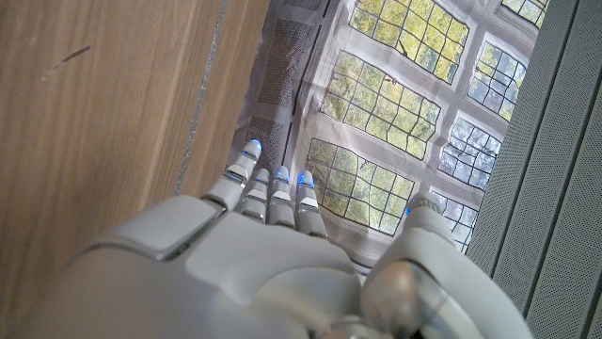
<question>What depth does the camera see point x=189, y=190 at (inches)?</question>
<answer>15.2 inches</answer>
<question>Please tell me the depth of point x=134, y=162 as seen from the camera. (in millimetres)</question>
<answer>218 millimetres</answer>
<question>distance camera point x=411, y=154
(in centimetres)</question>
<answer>61.0 centimetres</answer>
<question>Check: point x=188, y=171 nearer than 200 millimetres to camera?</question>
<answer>No</answer>
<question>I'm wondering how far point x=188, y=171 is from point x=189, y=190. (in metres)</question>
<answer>0.044 metres</answer>
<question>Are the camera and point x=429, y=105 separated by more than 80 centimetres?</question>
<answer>No</answer>
